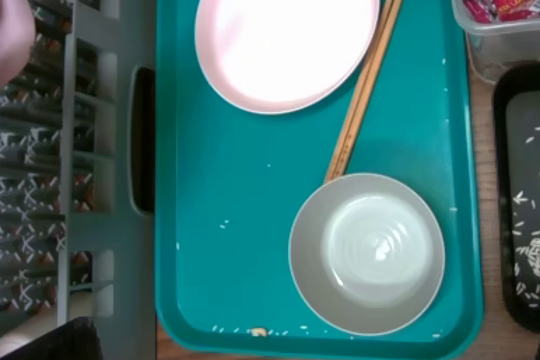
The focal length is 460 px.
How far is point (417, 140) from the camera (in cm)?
38.0
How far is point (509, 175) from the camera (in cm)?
35.1
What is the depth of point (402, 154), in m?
0.384
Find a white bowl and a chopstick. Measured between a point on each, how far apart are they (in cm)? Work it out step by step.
White bowl: pixel (365, 237), depth ≈ 38.2 cm
Chopstick: pixel (368, 76), depth ≈ 39.7 cm
Difference in the image plane ≈ 13.9 cm
Depth difference = 39.7 - 38.2 = 1.5 cm
Straight-line distance = √(difference in the image plane² + depth difference²) = √(13.9² + 1.5²) = 14.0 cm
